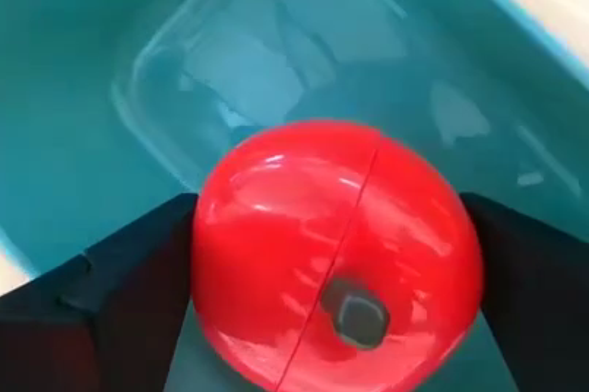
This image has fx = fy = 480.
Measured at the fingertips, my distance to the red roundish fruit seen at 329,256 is 3 cm.
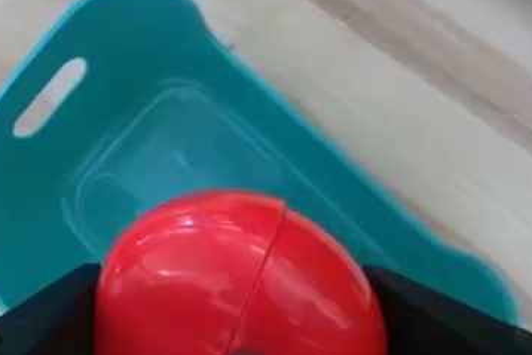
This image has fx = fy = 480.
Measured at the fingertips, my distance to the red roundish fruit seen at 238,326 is 3 cm.
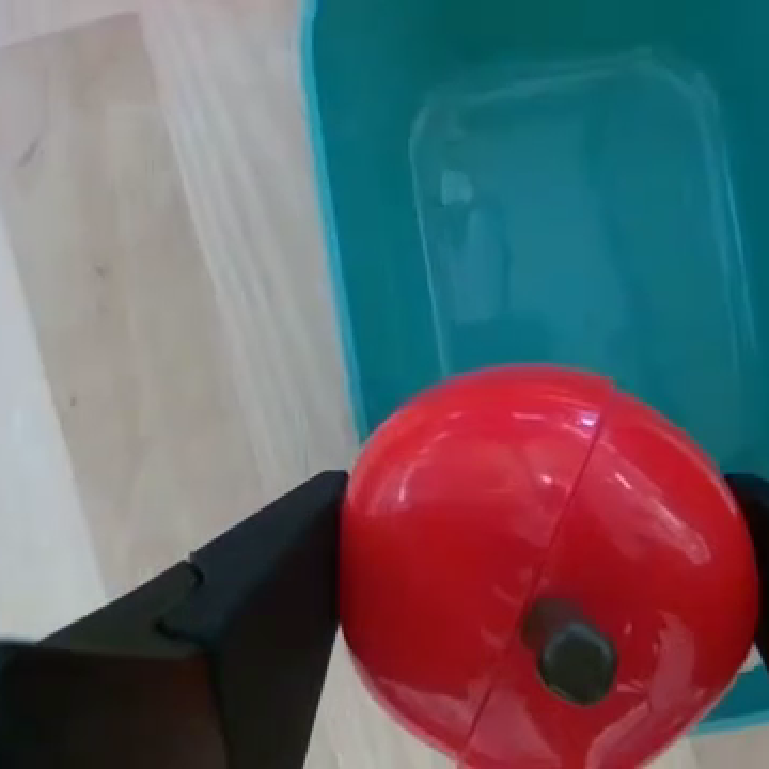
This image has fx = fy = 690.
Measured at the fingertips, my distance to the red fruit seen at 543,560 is 3 cm.
